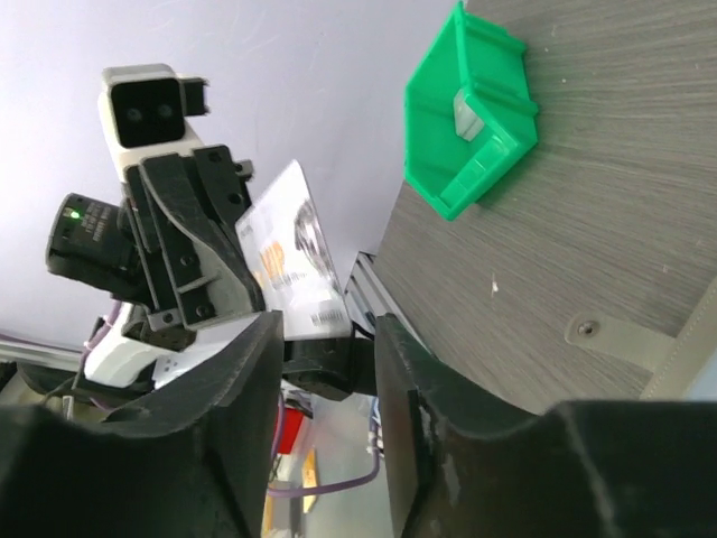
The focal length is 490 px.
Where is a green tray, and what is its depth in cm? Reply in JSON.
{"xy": [455, 142], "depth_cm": 53.9}
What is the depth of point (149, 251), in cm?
27.4
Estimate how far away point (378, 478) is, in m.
0.572
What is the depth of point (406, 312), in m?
0.612
